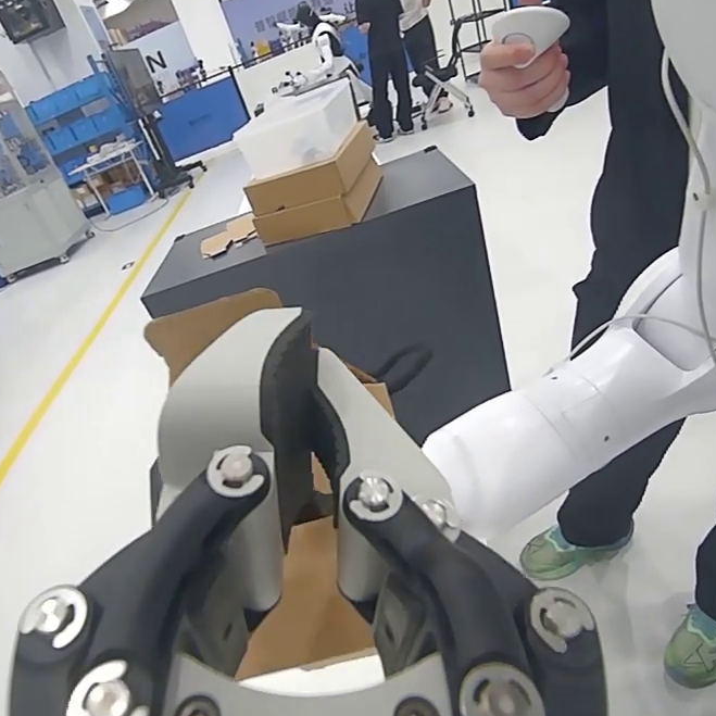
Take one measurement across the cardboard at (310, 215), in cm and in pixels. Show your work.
Real span ≈ 28.2 cm
Edges: (259, 239), (378, 185)
Span in pixels = √((378 − 259)² + (239 − 185)²) = 131 px
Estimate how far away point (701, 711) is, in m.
0.933
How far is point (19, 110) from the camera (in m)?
5.010
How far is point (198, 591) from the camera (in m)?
0.077
